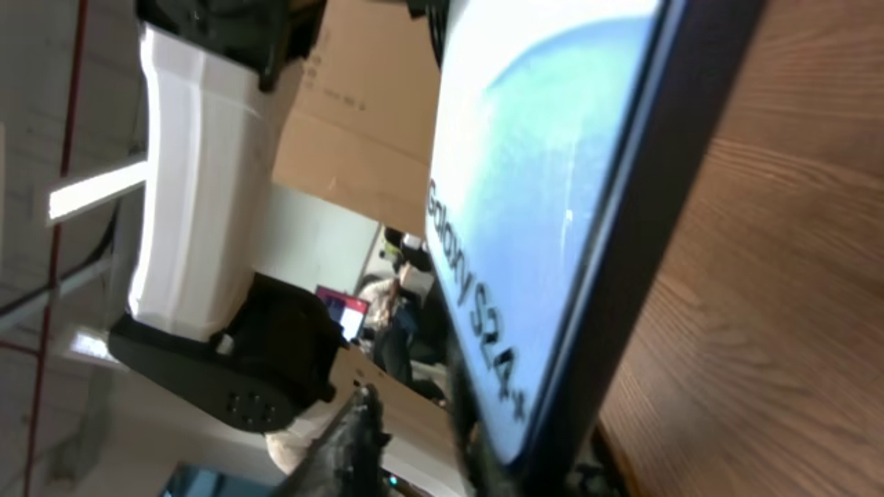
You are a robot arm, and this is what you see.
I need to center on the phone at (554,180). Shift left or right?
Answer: right
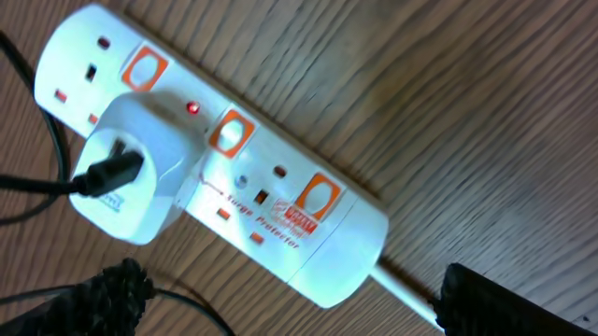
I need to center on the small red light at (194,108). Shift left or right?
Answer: left
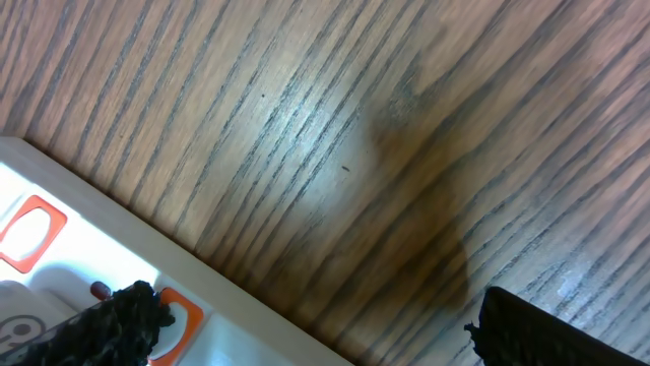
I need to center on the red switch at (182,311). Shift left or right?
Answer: left
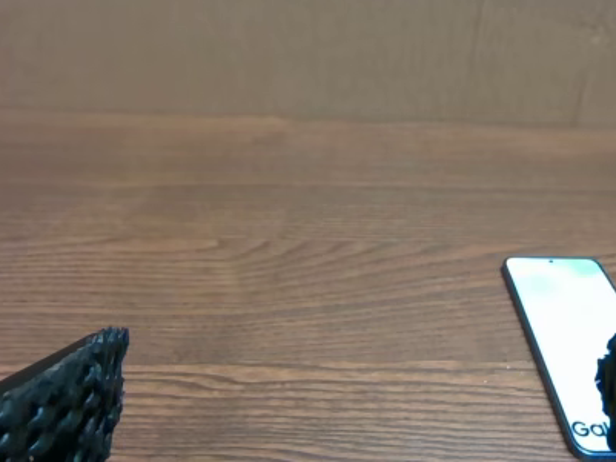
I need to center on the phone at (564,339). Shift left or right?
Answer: right
